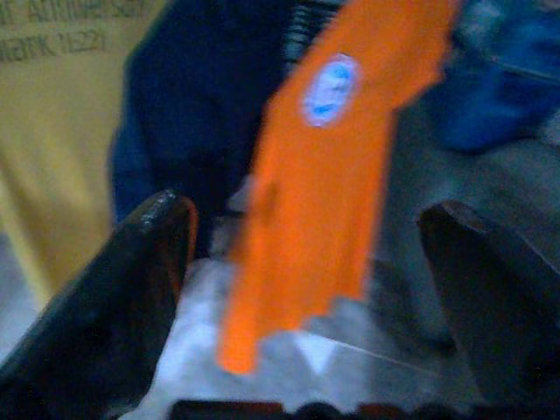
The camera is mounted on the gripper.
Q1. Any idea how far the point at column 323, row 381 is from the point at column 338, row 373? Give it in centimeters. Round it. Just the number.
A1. 4

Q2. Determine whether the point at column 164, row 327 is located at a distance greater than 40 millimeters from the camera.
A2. yes

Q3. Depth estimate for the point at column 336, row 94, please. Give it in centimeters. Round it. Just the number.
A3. 38

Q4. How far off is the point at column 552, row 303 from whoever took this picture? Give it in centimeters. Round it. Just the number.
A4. 6

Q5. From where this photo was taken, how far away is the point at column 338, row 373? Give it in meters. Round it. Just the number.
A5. 0.82

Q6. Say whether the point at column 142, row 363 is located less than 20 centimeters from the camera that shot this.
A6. yes

